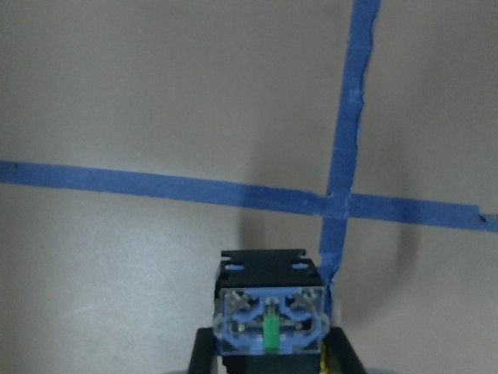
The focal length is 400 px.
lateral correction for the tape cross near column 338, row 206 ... right
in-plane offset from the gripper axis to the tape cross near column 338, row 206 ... 28 millimetres to the right, 58 millimetres up
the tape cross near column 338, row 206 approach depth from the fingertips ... 6 millimetres
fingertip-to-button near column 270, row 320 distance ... 32 millimetres
